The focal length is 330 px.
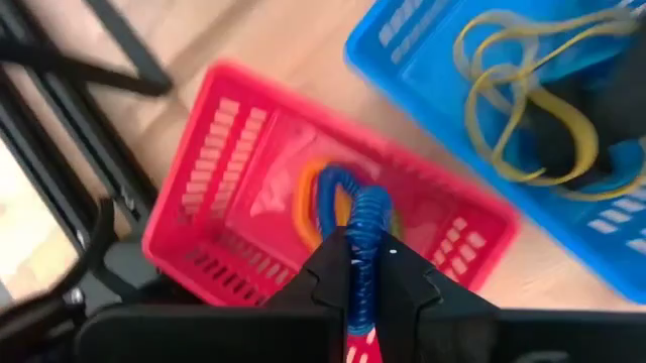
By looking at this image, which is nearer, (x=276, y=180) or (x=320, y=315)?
(x=320, y=315)

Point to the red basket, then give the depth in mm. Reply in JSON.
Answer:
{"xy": [233, 182], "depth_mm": 210}

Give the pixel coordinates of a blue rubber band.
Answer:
(362, 224)

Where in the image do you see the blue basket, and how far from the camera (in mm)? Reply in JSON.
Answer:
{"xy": [404, 71], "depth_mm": 182}

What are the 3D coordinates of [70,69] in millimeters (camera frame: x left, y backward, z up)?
(126, -159, 57)

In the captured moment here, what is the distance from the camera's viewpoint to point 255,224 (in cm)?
21.9

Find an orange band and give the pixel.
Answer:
(305, 197)

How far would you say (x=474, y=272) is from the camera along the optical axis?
5.32 inches

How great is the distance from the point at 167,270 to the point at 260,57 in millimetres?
139

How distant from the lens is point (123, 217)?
0.234m

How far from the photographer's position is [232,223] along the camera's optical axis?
223 millimetres

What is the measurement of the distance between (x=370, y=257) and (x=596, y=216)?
0.144m

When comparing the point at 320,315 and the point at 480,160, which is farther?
the point at 480,160

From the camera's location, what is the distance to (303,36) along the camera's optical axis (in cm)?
20.0

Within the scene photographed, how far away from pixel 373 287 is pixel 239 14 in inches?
7.73

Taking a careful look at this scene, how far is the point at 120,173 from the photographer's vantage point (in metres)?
0.224

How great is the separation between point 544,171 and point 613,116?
3.2 cm

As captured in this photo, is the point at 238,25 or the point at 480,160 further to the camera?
the point at 238,25

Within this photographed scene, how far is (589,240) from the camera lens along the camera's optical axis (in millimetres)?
146

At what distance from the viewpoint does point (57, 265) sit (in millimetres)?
273

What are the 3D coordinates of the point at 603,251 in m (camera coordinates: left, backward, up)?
(-0.117, -0.136, -0.028)
